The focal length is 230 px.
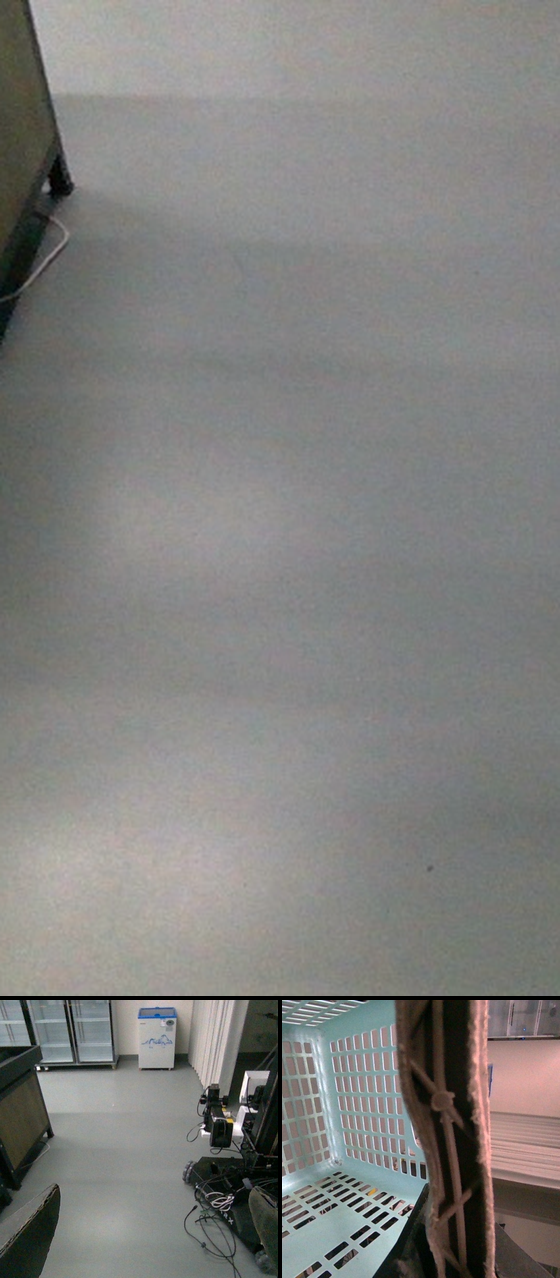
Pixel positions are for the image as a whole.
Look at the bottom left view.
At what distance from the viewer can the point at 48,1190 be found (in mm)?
91

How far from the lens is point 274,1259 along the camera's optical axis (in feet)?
0.281

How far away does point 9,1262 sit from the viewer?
66mm

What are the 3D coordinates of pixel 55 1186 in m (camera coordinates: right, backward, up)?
(-0.035, -0.095, -0.020)

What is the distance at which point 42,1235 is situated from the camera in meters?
0.083

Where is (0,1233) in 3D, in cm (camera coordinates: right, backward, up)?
(-4.2, -6.9, -2.9)

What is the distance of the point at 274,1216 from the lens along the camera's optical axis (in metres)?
0.084

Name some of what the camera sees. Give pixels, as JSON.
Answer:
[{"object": "small white freezer", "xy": [157, 1037]}]

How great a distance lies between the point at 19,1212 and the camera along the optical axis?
3.06 inches

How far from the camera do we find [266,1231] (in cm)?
8.9

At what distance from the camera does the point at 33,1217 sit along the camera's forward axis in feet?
0.251
